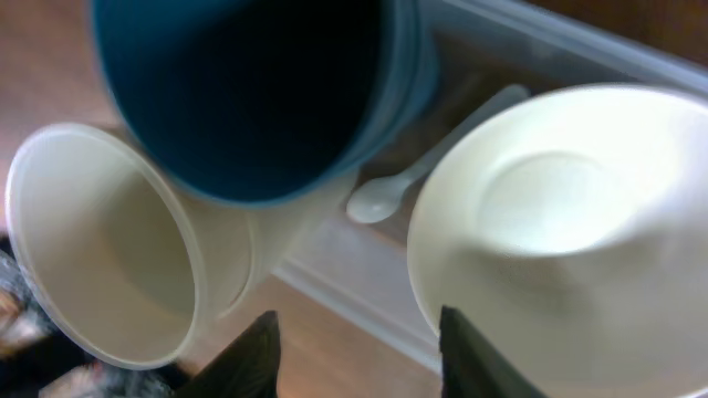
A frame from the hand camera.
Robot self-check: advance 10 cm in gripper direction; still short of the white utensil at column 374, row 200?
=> Yes
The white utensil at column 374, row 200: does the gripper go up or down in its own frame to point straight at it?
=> Down
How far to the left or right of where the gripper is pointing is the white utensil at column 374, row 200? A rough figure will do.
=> Right by 2 cm
